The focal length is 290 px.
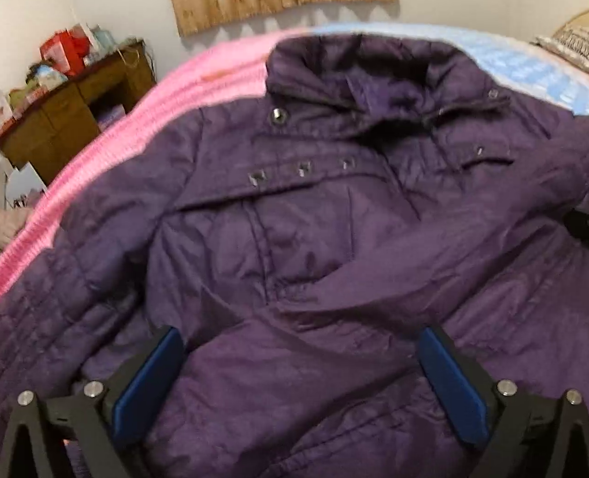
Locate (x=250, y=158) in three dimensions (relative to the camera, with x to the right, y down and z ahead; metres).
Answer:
(-0.030, -0.055, 0.187)

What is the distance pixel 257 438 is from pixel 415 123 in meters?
0.216

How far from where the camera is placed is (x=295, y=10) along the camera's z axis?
137.7 centimetres

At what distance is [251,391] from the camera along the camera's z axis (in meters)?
0.082

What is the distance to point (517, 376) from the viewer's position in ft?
0.240

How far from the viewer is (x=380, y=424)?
0.076m

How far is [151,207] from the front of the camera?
161mm

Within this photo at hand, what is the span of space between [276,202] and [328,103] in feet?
0.353

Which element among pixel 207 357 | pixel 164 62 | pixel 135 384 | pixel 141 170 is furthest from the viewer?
pixel 164 62

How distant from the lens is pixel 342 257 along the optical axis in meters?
0.127

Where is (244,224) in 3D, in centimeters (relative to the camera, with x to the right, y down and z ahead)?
(-2.6, -0.8, 14.6)

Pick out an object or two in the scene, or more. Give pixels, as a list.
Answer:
- dark purple quilted jacket (352, 257)

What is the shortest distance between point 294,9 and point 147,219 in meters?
1.894

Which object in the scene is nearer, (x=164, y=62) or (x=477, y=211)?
(x=477, y=211)

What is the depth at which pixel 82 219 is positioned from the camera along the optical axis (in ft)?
0.537

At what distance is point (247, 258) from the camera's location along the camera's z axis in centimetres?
13.1

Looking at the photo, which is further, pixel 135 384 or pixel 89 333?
pixel 89 333

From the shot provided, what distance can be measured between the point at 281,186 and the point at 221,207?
0.037 m
